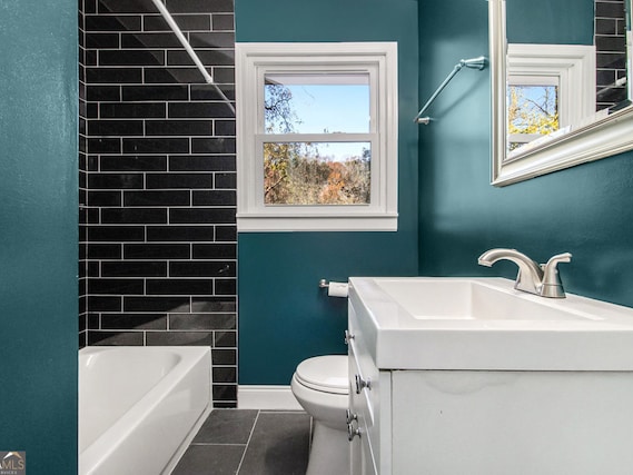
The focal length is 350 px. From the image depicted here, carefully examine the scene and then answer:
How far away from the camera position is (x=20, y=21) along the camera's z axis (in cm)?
59

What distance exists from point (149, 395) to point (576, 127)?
1.71m

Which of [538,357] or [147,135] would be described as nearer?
[538,357]

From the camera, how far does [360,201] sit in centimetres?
215

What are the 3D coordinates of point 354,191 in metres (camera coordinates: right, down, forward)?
(0.23, -0.28, 2.15)

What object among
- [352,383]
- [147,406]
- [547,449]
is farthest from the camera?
[147,406]

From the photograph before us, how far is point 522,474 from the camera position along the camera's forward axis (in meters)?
0.51

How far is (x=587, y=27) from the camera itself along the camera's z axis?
801 mm

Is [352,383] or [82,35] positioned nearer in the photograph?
[352,383]

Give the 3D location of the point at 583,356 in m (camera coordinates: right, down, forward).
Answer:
(0.38, 0.17, 0.50)

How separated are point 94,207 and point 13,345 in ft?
5.83

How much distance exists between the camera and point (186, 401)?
1.70 meters

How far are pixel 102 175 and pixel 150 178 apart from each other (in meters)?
0.29

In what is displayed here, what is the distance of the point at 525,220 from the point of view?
41.6 inches

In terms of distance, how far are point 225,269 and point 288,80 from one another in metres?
1.24

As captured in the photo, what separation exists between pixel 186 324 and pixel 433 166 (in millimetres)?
1713

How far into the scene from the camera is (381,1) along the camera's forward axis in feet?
6.74

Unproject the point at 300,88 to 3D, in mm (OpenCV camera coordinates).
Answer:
(-98, -932, 2159)

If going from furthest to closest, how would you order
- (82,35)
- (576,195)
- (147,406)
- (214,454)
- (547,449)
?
(82,35) → (214,454) → (147,406) → (576,195) → (547,449)

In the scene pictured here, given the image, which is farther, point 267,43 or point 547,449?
point 267,43

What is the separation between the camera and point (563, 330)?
51 centimetres

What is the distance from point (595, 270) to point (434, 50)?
1.49 metres

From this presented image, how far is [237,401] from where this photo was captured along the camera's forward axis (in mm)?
2078
